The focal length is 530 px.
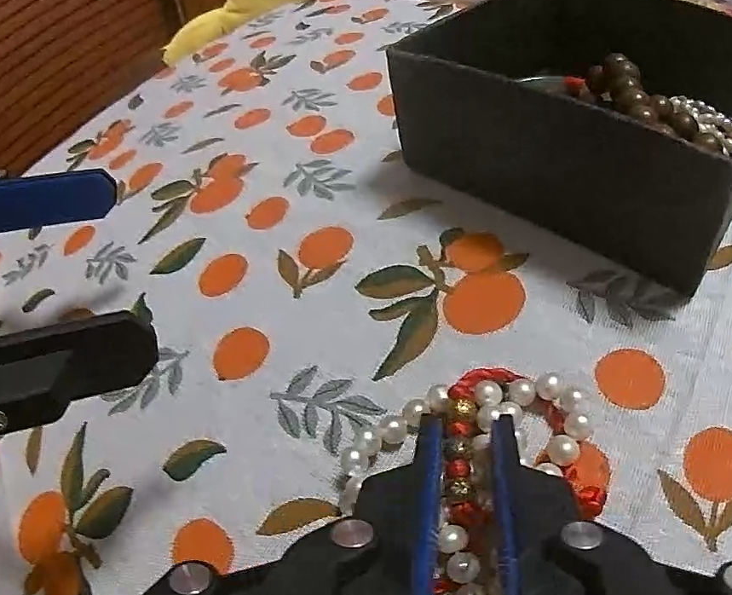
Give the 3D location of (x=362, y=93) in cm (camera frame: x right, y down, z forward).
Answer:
(-0.5, -11.2, 27.5)

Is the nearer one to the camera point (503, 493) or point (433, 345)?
point (503, 493)

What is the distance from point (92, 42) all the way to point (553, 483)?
0.893 metres

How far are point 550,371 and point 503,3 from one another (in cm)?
16.5

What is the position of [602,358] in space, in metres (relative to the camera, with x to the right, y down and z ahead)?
(0.069, 0.018, 0.143)

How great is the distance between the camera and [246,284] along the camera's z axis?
19.5cm

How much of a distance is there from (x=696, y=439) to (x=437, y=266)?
10.2 cm

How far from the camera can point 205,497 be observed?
14.3 cm

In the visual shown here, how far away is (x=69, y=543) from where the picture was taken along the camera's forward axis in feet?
0.461

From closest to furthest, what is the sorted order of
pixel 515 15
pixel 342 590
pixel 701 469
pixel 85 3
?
pixel 342 590, pixel 701 469, pixel 515 15, pixel 85 3

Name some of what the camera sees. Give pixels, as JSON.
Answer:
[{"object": "pearl string", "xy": [711, 119]}]

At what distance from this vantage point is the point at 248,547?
13.1 cm

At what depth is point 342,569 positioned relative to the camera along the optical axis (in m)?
0.073

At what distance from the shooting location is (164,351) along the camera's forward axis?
183 mm

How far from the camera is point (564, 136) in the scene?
0.144 metres

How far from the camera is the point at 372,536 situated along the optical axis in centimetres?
7.9

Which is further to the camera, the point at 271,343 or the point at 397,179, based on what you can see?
the point at 397,179

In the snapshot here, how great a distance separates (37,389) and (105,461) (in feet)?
0.275
